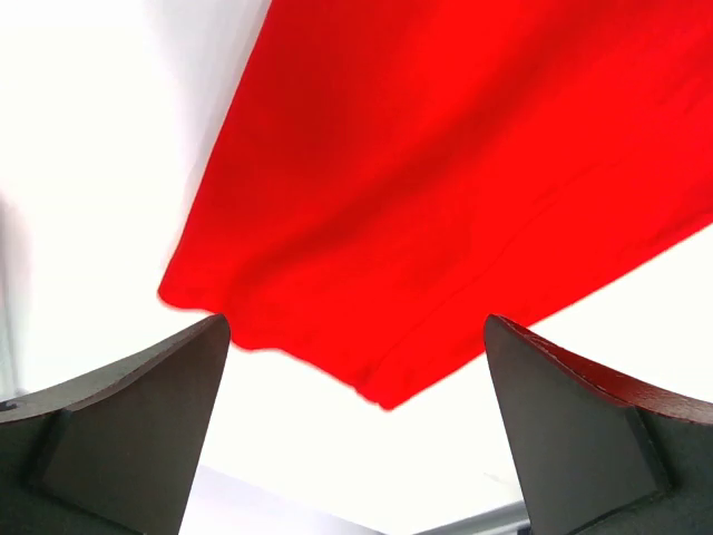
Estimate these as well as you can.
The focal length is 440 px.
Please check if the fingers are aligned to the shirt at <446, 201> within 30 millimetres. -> nope
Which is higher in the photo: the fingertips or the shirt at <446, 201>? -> the shirt at <446, 201>
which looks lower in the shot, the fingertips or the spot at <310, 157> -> the fingertips
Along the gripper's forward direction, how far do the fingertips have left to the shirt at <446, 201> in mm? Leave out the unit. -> 74
